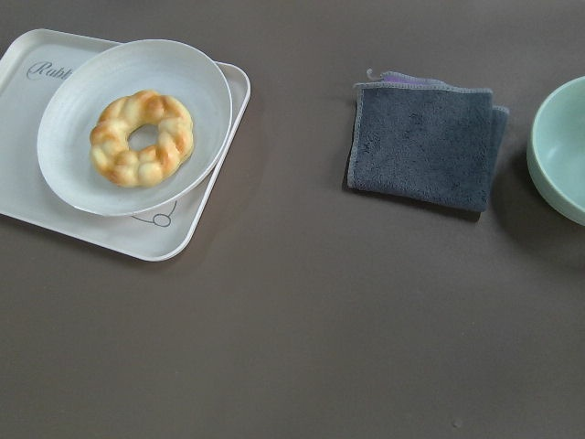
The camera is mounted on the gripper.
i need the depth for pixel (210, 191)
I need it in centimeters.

Depth: 40.9 centimeters.

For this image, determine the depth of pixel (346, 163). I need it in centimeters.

It's about 40.3 centimeters away.

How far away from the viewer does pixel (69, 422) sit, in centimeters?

Estimated at 35.0 centimeters.

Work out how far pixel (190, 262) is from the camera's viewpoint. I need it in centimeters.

Roughly 38.7 centimeters.

